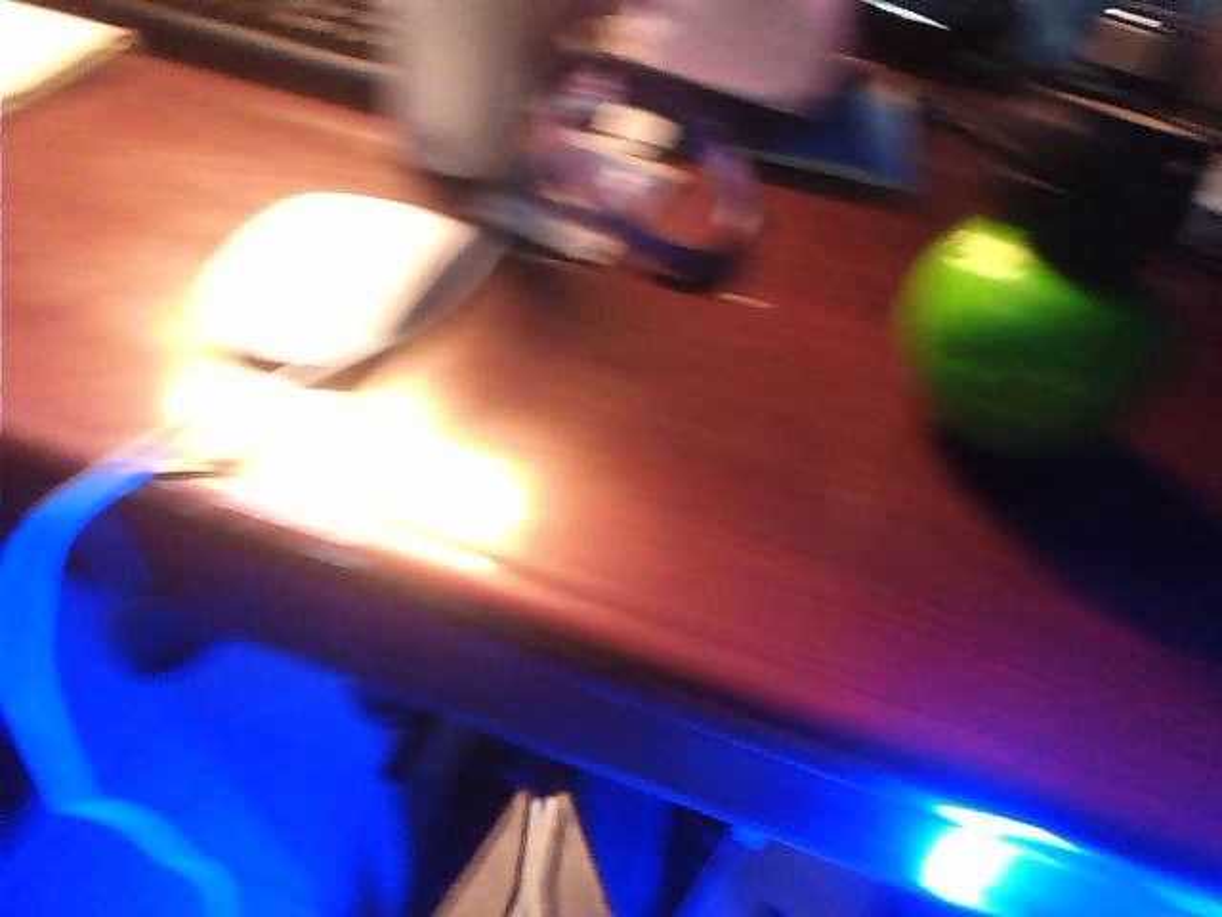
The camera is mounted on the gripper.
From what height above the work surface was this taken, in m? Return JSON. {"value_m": 0.194}
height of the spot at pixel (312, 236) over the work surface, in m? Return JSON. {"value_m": 0.016}
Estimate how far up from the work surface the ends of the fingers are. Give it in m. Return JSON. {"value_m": 0.101}
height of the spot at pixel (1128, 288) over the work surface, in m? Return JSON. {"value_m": 0.072}
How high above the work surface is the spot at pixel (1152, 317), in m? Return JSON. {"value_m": 0.066}
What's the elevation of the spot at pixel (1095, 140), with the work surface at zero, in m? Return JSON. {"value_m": 0.110}
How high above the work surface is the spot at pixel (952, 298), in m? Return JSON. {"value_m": 0.054}
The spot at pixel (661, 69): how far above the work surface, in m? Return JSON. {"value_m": 0.029}
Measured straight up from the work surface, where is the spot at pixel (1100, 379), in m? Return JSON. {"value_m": 0.049}
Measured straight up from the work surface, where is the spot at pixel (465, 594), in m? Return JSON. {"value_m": 0.000}
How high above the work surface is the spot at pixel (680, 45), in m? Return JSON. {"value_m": 0.043}
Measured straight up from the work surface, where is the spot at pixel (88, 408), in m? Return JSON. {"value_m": 0.000}
